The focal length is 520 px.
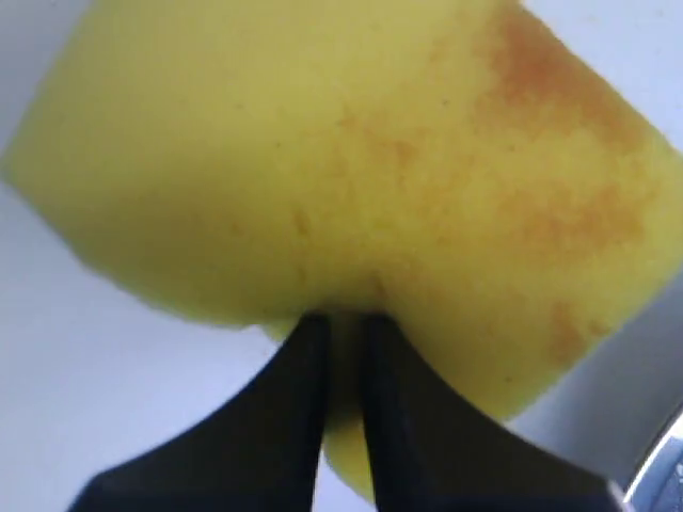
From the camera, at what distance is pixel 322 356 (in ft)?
0.335

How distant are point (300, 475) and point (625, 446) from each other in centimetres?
14.5

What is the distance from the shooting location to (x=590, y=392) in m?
0.165

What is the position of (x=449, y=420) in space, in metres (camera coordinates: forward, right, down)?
(0.074, 0.015, 0.026)

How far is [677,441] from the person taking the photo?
0.161m

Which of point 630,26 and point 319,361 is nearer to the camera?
point 319,361

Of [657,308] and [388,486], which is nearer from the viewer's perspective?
[388,486]

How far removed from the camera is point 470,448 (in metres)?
0.065

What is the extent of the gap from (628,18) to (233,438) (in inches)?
5.74

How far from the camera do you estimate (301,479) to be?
6.5 cm

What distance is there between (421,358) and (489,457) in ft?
0.108

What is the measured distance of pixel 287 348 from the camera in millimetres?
98

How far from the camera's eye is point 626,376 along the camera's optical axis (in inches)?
6.38

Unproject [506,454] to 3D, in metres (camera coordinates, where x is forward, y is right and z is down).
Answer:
(0.063, 0.020, 0.026)

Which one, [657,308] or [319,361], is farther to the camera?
[657,308]

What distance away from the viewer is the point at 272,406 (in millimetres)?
77

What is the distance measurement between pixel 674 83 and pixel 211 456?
149mm
